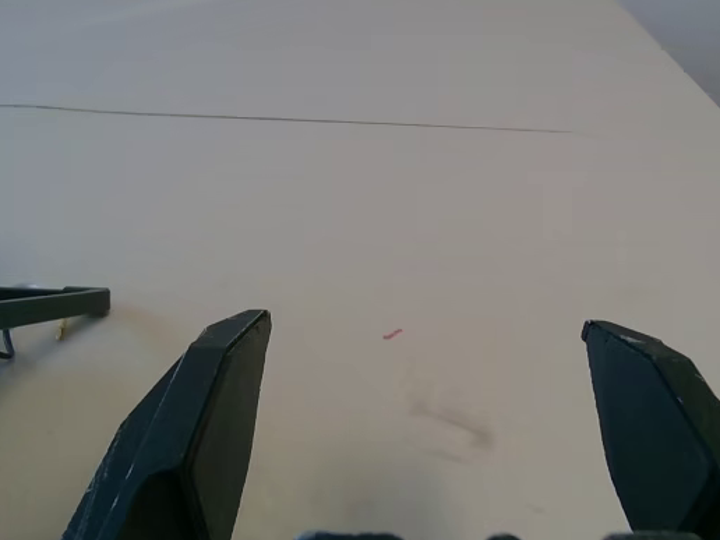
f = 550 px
Along the optical axis, what's the offset from pixel (120, 504) to pixel (632, 429)?
=> 2.7 centimetres
Along the optical axis, what's the offset from pixel (95, 493) to pixel (232, 331)?
=> 3.5 centimetres
What's the z-distance of pixel (131, 497) from the camera?
=> 7.0 centimetres
How far from the camera would you say pixel (176, 529) is?
=> 8.0 centimetres
